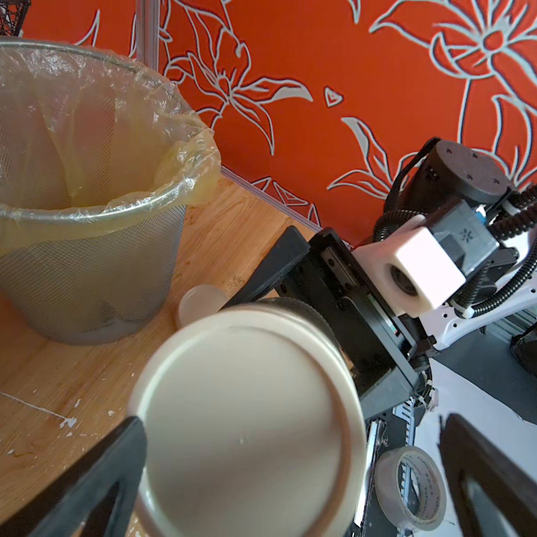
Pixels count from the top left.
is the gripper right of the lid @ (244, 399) yes
